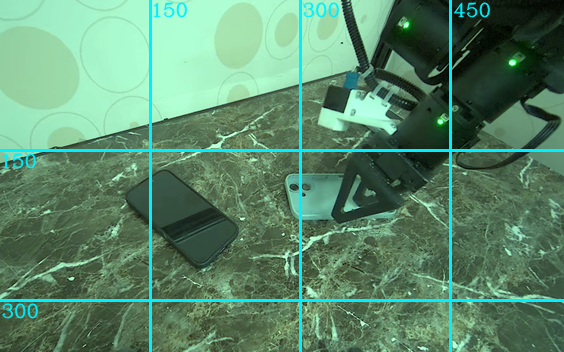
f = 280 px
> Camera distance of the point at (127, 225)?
323 mm.
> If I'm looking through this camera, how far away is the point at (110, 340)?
231 mm.
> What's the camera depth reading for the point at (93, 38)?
385 mm.
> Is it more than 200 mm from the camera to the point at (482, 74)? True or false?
True.
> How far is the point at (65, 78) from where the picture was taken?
383 mm.
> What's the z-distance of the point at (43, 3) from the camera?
330 mm.
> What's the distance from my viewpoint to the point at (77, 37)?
371 mm.
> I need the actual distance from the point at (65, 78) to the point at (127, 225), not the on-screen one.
239 mm.
